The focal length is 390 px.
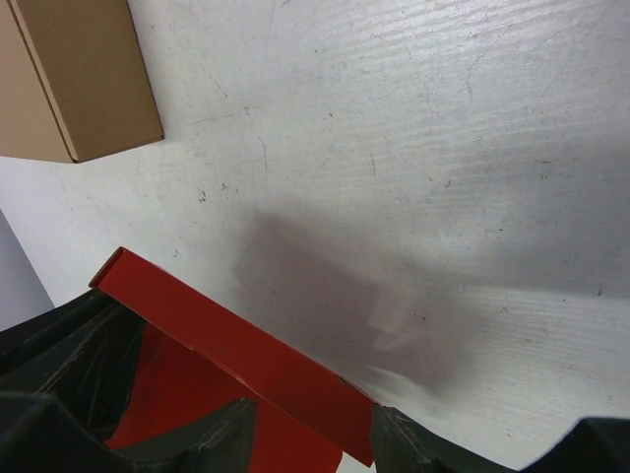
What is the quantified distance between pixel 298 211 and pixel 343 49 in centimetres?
8.9

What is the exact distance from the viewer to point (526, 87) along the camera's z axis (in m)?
0.130

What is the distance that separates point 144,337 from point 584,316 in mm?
219

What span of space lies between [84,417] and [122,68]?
19.3cm

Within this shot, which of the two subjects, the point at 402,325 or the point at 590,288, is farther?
the point at 402,325

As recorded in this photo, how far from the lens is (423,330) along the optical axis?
20.8 cm

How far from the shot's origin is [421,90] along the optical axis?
0.490 feet

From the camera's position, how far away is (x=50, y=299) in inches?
26.14

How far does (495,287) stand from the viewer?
0.172m

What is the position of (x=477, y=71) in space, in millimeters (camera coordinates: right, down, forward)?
(58, -58, 136)

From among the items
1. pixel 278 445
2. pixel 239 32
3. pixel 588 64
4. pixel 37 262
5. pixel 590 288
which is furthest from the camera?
pixel 37 262

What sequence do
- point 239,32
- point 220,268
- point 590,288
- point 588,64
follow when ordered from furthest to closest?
point 220,268, point 239,32, point 590,288, point 588,64

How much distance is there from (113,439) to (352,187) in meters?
0.183

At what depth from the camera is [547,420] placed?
0.190m

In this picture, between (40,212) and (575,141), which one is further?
(40,212)

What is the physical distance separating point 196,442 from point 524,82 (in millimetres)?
142

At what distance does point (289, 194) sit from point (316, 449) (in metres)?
0.138

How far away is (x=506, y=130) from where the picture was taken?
0.139 metres

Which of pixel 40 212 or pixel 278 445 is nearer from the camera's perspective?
pixel 278 445

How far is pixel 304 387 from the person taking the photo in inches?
5.80

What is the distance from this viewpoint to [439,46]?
13.9 cm

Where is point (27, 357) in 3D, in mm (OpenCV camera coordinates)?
(-127, 54, 170)

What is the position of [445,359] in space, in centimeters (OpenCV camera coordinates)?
(7.2, 6.7, 20.9)
